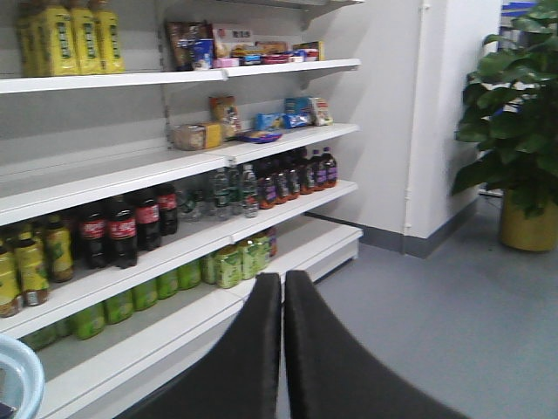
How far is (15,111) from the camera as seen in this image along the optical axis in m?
1.293

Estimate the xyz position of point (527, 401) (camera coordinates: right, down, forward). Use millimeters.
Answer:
(772, 633, 1335)

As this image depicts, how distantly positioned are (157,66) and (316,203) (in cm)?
89.6

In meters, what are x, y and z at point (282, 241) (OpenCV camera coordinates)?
(0.031, 0.228, 2.154)

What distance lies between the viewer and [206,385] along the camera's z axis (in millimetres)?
67

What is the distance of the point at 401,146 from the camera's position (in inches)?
88.19

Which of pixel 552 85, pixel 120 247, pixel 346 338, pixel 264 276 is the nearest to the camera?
pixel 346 338

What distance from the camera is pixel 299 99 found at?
2.237m

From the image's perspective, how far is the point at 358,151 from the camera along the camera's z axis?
7.897ft

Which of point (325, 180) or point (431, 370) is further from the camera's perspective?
point (325, 180)

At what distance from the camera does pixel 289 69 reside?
1.706 meters

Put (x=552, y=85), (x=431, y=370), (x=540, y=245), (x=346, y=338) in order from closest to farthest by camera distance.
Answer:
(x=346, y=338)
(x=431, y=370)
(x=552, y=85)
(x=540, y=245)

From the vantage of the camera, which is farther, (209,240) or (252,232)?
(252,232)

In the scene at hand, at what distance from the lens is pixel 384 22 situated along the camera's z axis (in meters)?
2.159

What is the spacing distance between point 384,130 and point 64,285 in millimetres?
1668

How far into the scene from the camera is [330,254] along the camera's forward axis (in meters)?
2.070

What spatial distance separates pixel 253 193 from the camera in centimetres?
177.6

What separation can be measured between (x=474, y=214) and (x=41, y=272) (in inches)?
101.55

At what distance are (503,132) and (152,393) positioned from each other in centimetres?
186.9

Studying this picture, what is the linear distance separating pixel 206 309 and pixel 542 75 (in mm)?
1757

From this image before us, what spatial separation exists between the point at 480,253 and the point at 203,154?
5.253ft

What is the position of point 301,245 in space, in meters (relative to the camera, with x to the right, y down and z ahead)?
(0.120, 0.244, 2.107)

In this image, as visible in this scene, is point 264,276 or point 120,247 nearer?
point 264,276
